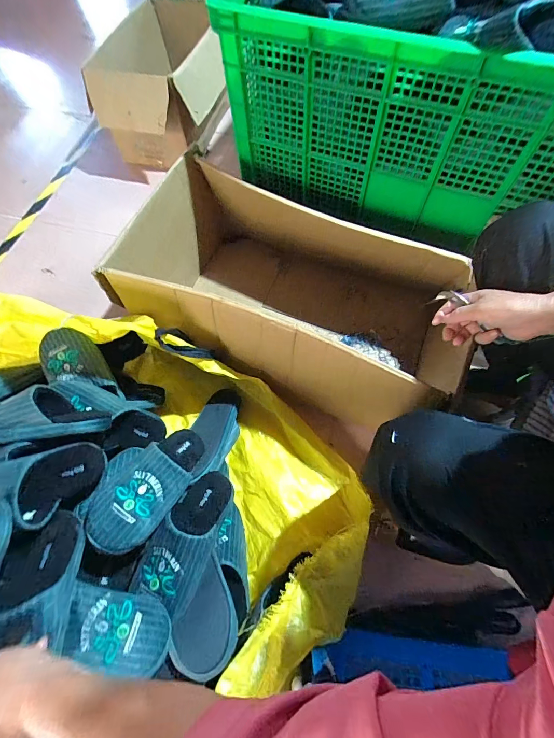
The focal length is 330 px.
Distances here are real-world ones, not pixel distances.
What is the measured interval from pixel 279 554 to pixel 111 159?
150.9 centimetres

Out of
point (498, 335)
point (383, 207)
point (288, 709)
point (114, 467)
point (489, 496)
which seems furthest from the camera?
point (383, 207)

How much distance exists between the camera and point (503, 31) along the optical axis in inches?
19.55

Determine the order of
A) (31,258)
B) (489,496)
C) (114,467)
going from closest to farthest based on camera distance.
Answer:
(489,496)
(114,467)
(31,258)

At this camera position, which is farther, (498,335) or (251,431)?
(251,431)

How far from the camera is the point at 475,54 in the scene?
1.711ft

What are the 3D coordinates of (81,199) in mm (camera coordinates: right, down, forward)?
(-677, -587, 1143)

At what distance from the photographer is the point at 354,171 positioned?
0.793m

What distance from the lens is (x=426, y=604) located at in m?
0.648

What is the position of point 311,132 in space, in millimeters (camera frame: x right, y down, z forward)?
(79, -545, 759)

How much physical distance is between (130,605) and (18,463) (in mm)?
274

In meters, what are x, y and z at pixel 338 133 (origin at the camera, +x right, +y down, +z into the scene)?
(0.138, -0.528, 0.741)

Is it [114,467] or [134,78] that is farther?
[134,78]

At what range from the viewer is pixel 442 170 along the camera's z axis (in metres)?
0.701

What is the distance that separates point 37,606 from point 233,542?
32.9cm

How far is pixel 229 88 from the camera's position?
751mm

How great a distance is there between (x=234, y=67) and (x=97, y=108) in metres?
0.542

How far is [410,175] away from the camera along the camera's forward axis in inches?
28.76

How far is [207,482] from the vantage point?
2.100ft

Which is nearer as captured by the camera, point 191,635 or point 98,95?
point 191,635

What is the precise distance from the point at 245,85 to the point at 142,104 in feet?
1.353

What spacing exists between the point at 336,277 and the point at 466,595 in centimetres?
80.2

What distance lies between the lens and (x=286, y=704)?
21.8cm
